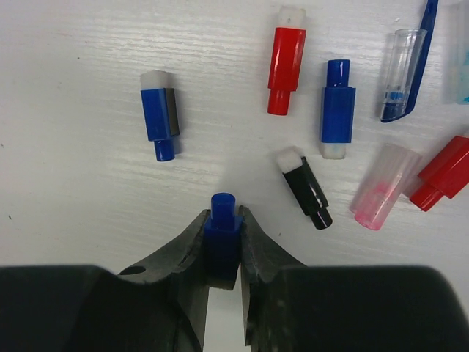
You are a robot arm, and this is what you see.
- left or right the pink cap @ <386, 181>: right
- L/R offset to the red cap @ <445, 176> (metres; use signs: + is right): 0.092
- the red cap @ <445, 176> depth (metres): 0.119
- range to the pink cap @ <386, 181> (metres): 0.127
